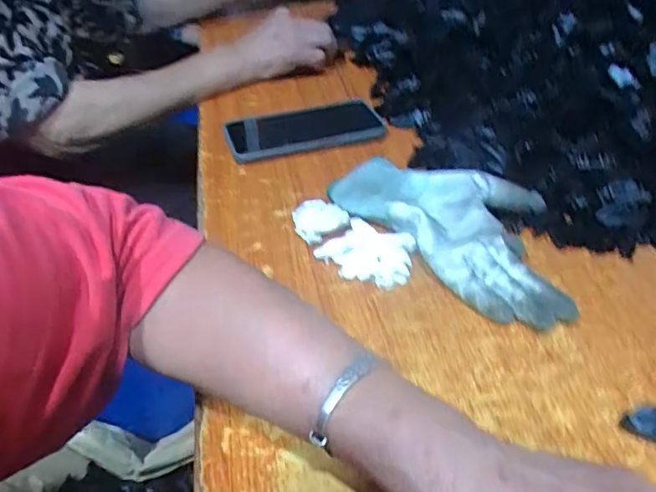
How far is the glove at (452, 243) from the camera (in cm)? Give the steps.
Endpoints: (367, 160), (577, 318)
Actual size ~ 21.2 cm
Size in the image = sqrt((577 - 367)**2 + (318 - 160)**2) = 263 px
Focal length ~ 520 px
Depth = focal length * actual size / size in the image = 520 * 21.2 / 263 = 41.9 cm
